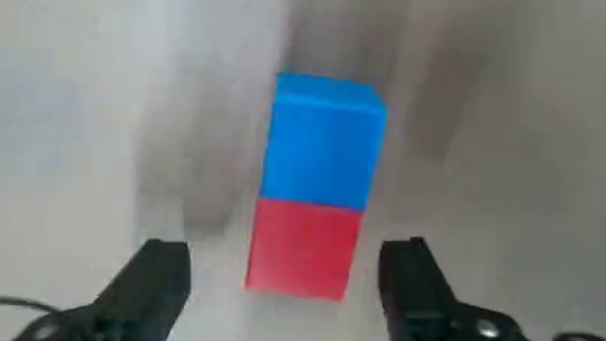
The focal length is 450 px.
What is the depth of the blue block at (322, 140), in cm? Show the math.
Actual span: about 3.4 cm
Opposite edges: (269, 133), (378, 149)
Span in pixels = sqrt((378 - 269)^2 + (149 - 133)^2) = 110 px
Distance = focal length * actual span / span in pixels = 450 * 3.4 / 110 = 13.9 cm
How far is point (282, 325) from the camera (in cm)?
19.7
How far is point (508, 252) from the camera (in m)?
0.191
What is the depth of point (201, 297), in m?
0.192
